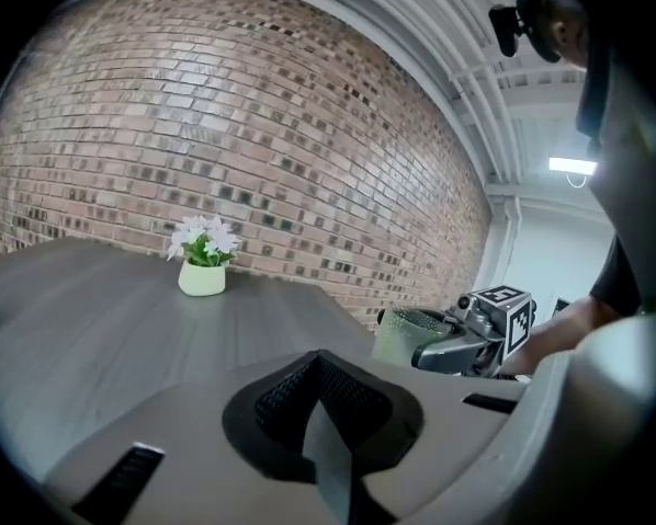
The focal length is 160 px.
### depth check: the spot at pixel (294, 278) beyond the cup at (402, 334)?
Yes

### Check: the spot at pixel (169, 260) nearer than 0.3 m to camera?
No

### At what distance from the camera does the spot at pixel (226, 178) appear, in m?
~0.520 m

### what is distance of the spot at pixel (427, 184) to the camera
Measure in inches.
~41.6 in

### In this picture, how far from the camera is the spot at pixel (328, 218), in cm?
~76.4 cm

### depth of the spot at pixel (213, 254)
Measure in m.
~0.359 m

